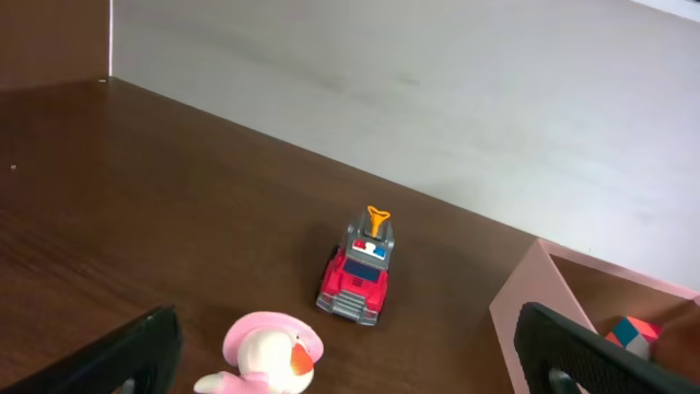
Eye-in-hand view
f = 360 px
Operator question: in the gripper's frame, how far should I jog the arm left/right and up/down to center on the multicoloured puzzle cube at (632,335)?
right 29.6 centimeters / down 22.0 centimeters
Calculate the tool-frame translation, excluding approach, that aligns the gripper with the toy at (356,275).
right 0.5 centimeters / down 12.6 centimeters
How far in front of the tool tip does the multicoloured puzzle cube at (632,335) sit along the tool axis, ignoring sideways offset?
19.8 centimeters
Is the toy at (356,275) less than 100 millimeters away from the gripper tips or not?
no
